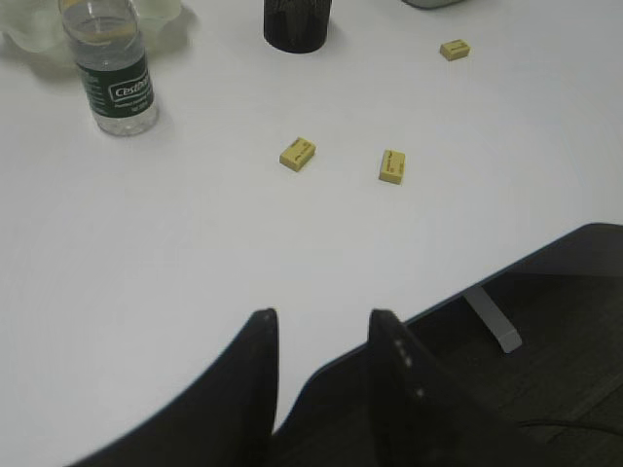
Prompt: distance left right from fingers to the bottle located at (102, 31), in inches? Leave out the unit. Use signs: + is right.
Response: -6.6

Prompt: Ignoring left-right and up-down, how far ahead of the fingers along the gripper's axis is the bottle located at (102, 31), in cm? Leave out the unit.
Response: 30.4

